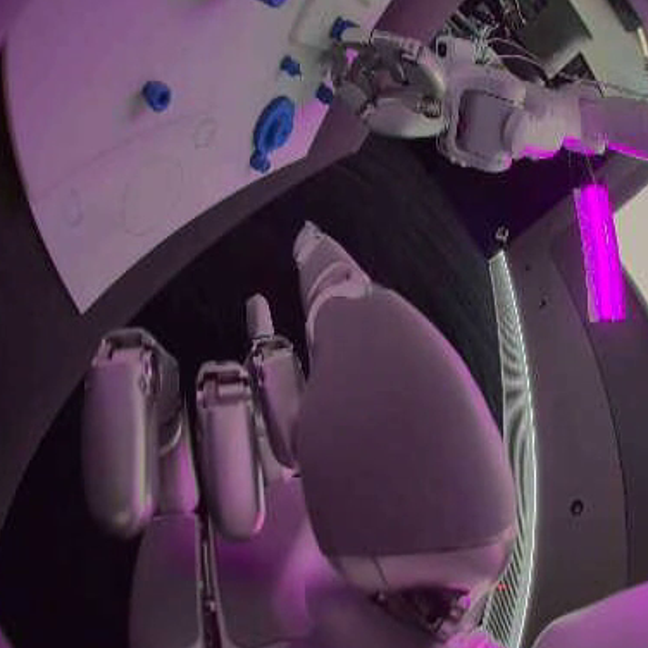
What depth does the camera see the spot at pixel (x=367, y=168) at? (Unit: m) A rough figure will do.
Approx. 1.47 m.
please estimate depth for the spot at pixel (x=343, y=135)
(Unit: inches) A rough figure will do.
Approx. 20 in.
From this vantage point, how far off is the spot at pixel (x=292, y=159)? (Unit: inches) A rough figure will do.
Approx. 14 in.
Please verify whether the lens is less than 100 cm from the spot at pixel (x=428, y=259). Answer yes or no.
No.
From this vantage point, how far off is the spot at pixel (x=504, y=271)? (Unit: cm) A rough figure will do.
Approx. 203 cm.
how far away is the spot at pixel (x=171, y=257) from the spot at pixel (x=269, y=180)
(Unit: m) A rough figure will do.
Approx. 0.19 m.
